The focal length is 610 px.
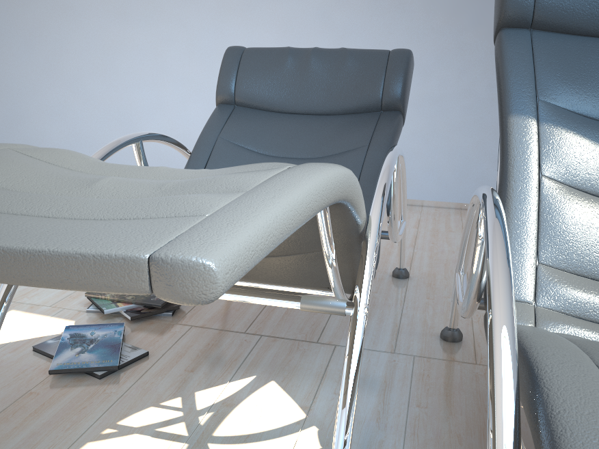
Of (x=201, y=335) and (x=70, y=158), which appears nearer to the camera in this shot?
(x=70, y=158)

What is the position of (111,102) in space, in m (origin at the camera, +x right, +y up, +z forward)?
(-1.40, 0.90, 4.46)

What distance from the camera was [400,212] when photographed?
2329 millimetres

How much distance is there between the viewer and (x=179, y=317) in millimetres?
2148

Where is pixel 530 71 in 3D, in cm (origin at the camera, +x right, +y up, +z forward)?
(55, 37, 146)

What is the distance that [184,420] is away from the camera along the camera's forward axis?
4.99 feet

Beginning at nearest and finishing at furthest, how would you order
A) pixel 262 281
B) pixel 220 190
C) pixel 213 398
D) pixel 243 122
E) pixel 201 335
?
pixel 220 190
pixel 262 281
pixel 213 398
pixel 201 335
pixel 243 122

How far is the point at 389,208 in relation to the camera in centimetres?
176

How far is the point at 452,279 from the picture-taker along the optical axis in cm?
266

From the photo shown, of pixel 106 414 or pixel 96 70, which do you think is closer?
pixel 106 414

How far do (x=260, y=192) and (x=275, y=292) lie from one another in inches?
35.2

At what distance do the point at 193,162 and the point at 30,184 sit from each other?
1.14 metres

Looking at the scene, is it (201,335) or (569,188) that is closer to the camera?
(569,188)

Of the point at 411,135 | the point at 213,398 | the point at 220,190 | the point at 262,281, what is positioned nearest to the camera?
the point at 220,190

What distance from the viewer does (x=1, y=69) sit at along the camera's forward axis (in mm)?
4608

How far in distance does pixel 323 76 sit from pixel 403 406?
4.06 ft

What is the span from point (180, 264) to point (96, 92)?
4275 mm

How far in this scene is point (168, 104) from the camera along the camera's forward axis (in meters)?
4.36

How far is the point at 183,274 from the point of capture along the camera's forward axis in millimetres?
564

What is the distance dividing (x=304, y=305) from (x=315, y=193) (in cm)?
39

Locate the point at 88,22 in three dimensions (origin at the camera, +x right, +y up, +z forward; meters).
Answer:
(-1.53, 1.46, 4.36)

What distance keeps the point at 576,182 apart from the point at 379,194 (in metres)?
0.43

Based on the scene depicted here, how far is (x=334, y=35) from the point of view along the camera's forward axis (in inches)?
157
